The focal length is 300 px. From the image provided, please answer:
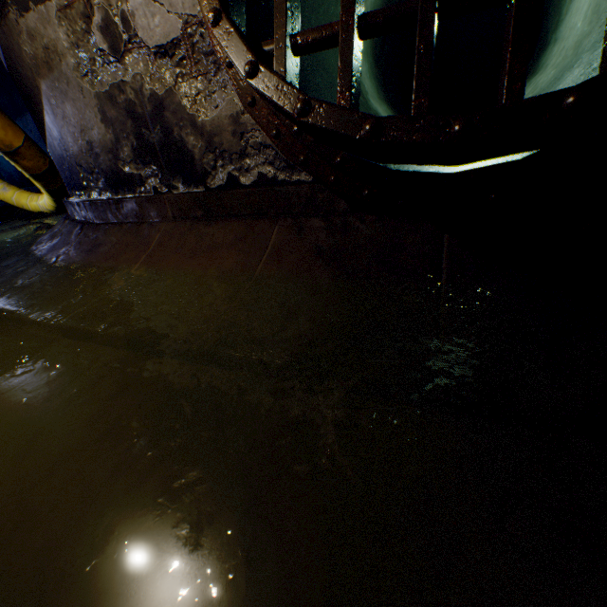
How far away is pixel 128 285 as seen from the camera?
2494 mm

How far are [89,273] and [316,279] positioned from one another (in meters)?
2.23

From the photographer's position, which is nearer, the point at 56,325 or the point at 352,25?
the point at 352,25

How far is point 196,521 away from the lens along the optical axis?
102 cm

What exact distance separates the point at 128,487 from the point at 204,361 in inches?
26.8

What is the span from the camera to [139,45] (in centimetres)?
240

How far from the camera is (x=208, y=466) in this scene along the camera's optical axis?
1.19 meters

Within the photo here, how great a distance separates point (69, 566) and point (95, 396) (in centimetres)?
84

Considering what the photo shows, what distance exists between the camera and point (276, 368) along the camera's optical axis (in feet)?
4.98

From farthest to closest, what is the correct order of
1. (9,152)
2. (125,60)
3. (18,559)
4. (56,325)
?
1. (9,152)
2. (125,60)
3. (56,325)
4. (18,559)

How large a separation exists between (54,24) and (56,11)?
100 mm

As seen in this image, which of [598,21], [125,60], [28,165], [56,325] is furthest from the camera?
[28,165]

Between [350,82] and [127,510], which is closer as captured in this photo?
[127,510]

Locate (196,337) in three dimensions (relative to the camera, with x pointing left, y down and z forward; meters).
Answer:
(0.62, 0.20, 1.77)

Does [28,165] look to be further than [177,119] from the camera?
Yes

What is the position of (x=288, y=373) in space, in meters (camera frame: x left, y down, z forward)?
(0.07, 0.34, 1.50)

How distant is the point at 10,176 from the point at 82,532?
1252cm

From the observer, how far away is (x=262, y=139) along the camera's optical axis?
2.43 m

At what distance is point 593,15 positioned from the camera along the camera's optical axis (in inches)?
123

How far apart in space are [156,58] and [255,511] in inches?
124

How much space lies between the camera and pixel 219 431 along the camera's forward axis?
4.35ft

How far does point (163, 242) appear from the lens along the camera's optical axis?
9.30 ft

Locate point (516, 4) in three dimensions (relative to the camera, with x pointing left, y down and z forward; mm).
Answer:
(-706, -992, 1006)
